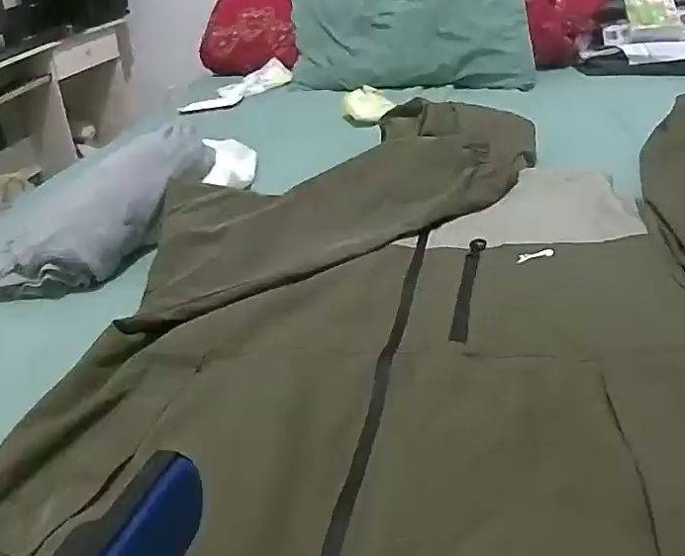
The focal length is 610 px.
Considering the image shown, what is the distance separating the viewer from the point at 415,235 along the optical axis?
0.671 metres

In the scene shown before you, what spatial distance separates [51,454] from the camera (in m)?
0.456

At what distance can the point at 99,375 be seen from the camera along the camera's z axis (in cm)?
52.5

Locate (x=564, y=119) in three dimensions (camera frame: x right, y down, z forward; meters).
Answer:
(0.379, -0.280, 0.981)

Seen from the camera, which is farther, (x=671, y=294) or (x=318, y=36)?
(x=318, y=36)

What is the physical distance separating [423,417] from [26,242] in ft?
1.953

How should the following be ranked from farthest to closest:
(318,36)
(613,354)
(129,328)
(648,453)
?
(318,36), (129,328), (613,354), (648,453)

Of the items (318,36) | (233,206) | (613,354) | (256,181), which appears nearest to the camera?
(613,354)

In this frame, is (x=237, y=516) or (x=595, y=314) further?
(x=595, y=314)

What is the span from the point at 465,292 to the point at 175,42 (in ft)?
6.391

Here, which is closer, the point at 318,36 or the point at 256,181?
the point at 256,181

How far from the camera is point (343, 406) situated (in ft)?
1.509

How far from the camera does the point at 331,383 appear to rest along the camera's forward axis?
0.485m

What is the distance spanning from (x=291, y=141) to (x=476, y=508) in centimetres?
84.9

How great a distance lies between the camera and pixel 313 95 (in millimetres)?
1378

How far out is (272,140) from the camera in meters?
1.111

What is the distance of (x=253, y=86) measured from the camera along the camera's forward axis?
59.87 inches

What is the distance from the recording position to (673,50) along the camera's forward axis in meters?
1.158

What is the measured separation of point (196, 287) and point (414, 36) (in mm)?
880

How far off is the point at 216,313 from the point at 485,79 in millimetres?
870

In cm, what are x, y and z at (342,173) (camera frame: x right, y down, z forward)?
(-0.2, -13.5, 78.3)

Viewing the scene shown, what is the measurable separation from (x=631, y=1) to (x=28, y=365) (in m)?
1.442

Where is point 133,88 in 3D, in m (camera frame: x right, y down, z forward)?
(-0.856, -0.739, 2.244)
